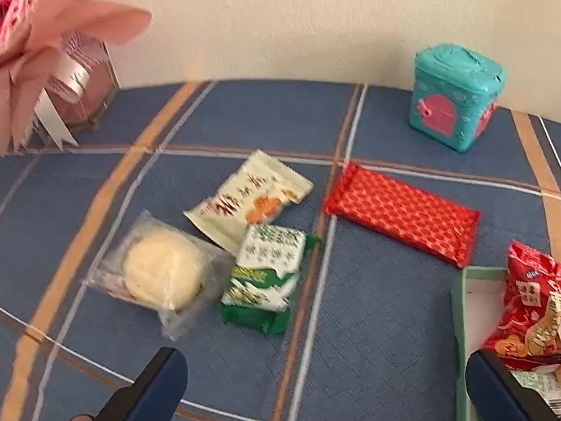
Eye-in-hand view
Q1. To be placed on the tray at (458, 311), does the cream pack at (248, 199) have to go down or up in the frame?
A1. down

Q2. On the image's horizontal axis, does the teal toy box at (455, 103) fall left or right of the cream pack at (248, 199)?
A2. right

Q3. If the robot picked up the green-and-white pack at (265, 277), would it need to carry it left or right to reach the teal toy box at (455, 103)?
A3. right

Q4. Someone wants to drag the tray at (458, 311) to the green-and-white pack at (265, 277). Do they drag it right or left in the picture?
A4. left

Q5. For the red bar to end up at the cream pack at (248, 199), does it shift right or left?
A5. left

